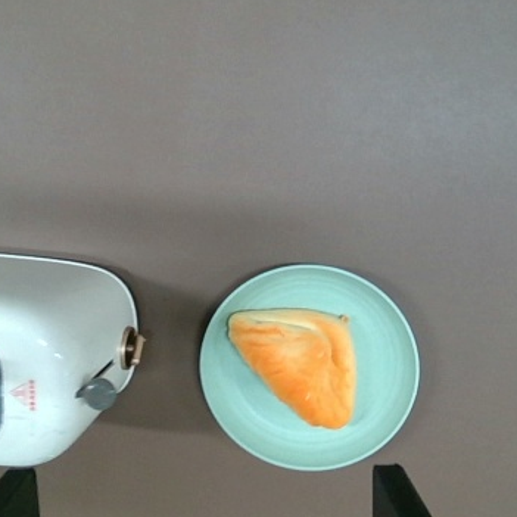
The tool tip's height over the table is 37.9cm.
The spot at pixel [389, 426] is 1.6cm above the table.
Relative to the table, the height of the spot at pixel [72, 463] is 0.0cm.
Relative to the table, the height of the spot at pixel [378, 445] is 1.9cm.
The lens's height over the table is 51.9cm.
